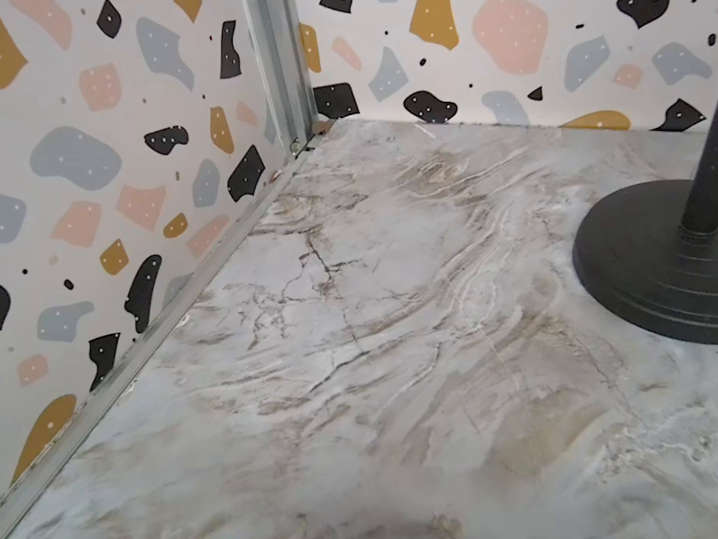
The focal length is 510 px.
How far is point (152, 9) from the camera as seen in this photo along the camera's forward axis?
372 mm

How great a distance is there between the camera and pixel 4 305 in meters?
0.295

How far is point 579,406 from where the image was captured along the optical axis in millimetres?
234

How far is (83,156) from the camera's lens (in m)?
0.335

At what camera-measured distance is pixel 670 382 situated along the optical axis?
0.777 feet

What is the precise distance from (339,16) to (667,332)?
358 millimetres

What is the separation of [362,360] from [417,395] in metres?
0.037

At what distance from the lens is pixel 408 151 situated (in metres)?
0.427

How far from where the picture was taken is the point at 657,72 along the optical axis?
405 mm

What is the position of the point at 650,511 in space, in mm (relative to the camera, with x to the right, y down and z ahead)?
(112, 88, 196)

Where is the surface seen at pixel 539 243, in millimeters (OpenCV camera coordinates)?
(110, -13, 320)

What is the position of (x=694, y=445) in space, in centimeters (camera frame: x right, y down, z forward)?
(13.9, 6.9, 21.3)

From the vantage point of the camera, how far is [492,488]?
21.2cm

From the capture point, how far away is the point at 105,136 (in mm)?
348

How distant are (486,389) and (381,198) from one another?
0.573 ft

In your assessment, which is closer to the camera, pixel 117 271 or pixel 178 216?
pixel 117 271

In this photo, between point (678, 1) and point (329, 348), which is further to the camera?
point (678, 1)

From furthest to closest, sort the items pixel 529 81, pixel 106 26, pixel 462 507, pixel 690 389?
pixel 529 81, pixel 106 26, pixel 690 389, pixel 462 507

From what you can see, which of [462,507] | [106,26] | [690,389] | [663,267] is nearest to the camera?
[462,507]

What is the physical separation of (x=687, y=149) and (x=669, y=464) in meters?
0.242

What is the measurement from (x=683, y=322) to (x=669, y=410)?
45 mm

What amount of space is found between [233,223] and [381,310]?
22.6 cm

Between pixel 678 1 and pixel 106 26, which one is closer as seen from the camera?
pixel 106 26
